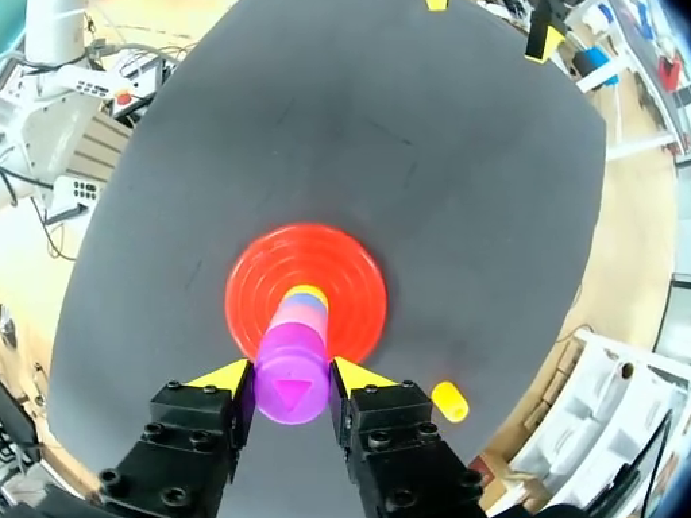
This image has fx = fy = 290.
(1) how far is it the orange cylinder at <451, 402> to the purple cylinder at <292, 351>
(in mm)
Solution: Roughly 268 mm
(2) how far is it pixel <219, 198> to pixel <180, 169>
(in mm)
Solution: Roughly 67 mm
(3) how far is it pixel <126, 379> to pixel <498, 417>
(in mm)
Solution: Roughly 549 mm
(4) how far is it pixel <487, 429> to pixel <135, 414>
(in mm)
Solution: Roughly 530 mm
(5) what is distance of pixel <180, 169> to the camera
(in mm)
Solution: Roughly 285 mm
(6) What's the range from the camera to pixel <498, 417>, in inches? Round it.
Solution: Roughly 13 in
